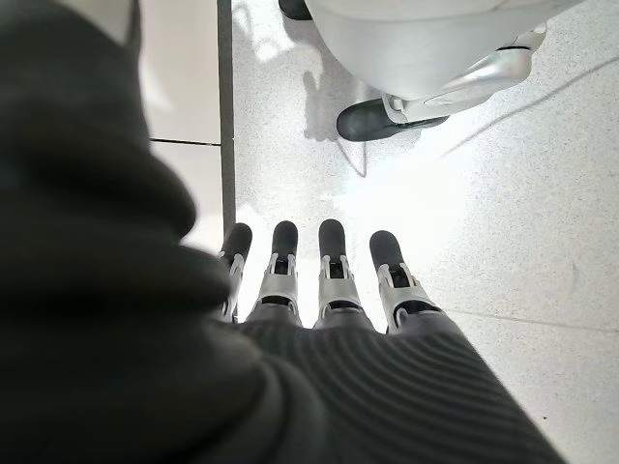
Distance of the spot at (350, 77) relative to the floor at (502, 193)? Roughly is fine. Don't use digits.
thirty-one centimetres
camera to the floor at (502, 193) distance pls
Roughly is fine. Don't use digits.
forty-six centimetres
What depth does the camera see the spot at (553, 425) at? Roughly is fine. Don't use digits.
fifty-one centimetres
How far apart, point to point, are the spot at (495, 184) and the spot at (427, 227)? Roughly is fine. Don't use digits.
twelve centimetres
